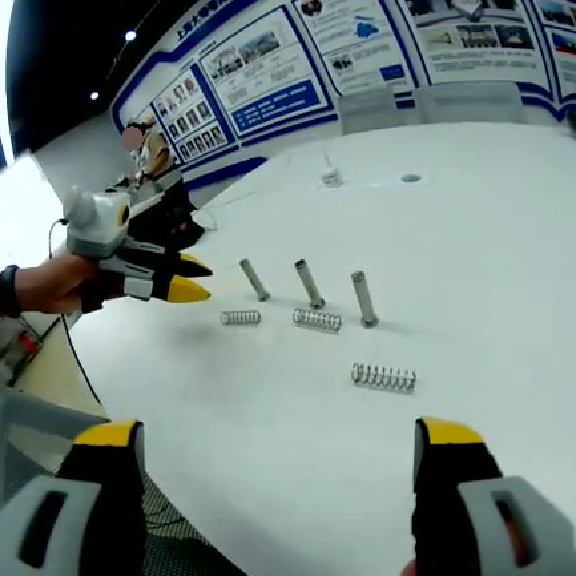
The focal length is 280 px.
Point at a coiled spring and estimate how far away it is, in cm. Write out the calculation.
Pixel: (318, 321)
Endpoints: (293, 316), (341, 324)
Apparent span = √((341 - 293)² + (324 - 316)²) = 49 px
True span ≈ 5.1 cm
Distance = focal length · true span / apparent span = 280 · 5.1 / 49 = 29.1 cm
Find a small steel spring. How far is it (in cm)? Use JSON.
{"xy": [232, 318], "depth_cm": 33.4}
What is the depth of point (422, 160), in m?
0.52
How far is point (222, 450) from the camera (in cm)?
20.8
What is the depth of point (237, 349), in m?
0.30
